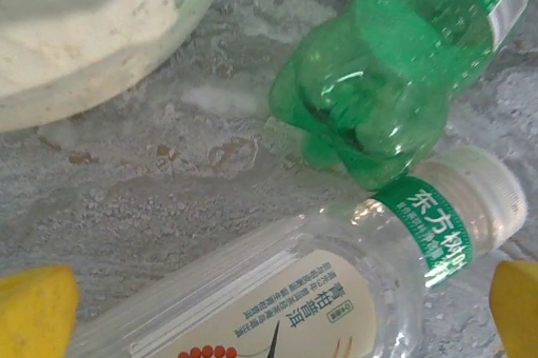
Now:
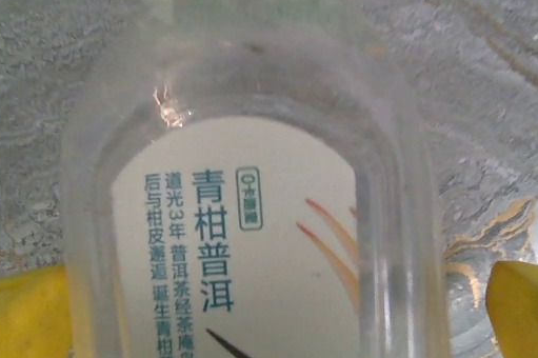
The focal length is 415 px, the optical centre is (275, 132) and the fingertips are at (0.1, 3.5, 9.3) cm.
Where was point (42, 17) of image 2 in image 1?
[225, 199]
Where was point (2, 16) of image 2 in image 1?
[200, 196]
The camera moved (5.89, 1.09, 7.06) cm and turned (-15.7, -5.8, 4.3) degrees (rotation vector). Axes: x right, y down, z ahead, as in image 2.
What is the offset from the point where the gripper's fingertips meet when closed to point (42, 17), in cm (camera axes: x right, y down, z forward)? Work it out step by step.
In image 1: (225, 199)
Lens distortion: small
With the camera's turn undone = (225, 199) rotated by (15.7, 5.8, -4.3) degrees = (268, 86)
Disparity in x = 268 − 42 = 226 px
Pixels from centre = 268 − 275 = -7 px
Depth = (focal length × move right − pixels from centre × move ahead) ÷ disparity = (415 × 5.89 − (-7) × 7.06) ÷ 226 = (2444.35 − (-49.42)) ÷ 226 = 2493.77 ÷ 226 = 11.0 cm
Right of the camera = (x − centre x) × depth ÷ focal length = (42 − 275) × 11.0 ÷ 415 = -6.2 cm
Down from the camera = (y − centre y) × depth ÷ focal length = (17 − 132) × 11.0 ÷ 415 = -3.0 cm
From the fingertips = (right, down, depth) − fingertips = (-6.2, -3.0, 11.0) − (0.1, 3.5, 9.3) = (-6.3, -6.5, 1.7) cm
Between the fingers? no
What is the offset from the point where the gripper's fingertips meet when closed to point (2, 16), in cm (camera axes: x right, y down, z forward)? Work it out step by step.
In image 1: (200, 196)
Lens distortion: small
With the camera's turn undone = (200, 196) rotated by (15.7, 5.8, -4.3) degrees = (244, 85)
Disparity in x = 244 − 2 = 242 px
Pixels from centre = 244 − 275 = -31 px
Depth = (focal length × move right − pixels from centre × move ahead) ÷ disparity = (415 × 5.89 − (-31) × 7.06) ÷ 242 = (2444.35 − (-218.86)) ÷ 242 = 2663.21 ÷ 242 = 11.0 cm
Right of the camera ≈ -7.4 cm
Down from the camera ≈ -3.1 cm
From the fingertips = (right, down, depth) − fingertips = (-7.4, -3.1, 11.0) − (0.1, 3.5, 9.3) = (-7.5, -6.6, 1.7) cm
Between the fingers? no
